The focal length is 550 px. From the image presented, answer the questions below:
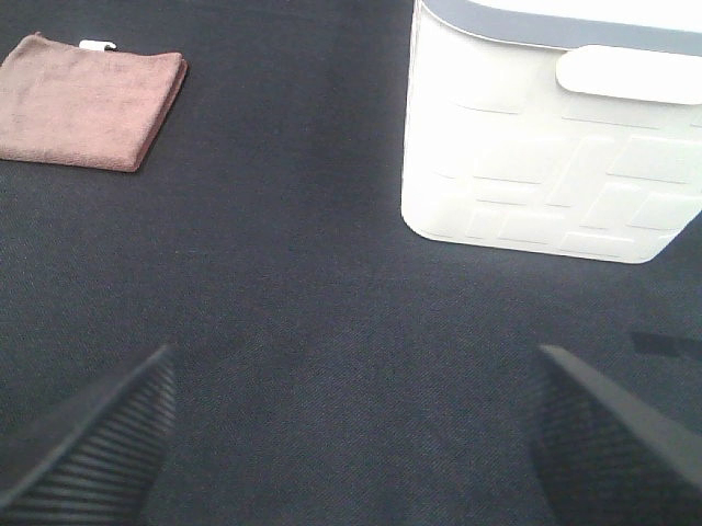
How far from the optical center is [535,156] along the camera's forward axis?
358mm

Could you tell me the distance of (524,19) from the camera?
282mm

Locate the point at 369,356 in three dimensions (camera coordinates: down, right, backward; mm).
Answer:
(78, 12, -379)

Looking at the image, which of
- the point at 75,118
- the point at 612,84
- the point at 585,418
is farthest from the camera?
the point at 75,118

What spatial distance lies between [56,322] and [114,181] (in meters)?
0.136

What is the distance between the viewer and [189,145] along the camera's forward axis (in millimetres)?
498

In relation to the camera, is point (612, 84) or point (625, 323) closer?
point (612, 84)

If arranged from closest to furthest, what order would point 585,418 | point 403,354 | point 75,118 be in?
point 585,418 → point 403,354 → point 75,118

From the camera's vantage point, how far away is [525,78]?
31.1 cm

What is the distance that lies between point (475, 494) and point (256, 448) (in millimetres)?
134

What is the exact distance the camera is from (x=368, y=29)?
630 millimetres

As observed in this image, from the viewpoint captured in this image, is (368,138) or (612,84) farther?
(368,138)

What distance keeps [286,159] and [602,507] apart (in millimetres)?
435

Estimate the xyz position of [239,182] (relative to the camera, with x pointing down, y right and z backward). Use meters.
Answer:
(-0.053, -0.096, -0.473)

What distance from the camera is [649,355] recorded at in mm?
393

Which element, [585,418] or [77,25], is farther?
[77,25]

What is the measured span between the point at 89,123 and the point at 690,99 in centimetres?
46.7

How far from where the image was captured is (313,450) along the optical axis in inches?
13.31

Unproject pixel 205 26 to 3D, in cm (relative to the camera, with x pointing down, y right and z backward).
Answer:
(-24.2, -16.2, -61.5)

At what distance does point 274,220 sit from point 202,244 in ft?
0.198

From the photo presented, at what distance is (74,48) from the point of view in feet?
1.865

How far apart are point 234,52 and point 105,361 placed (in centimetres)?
36.2

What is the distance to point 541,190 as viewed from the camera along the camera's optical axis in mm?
382
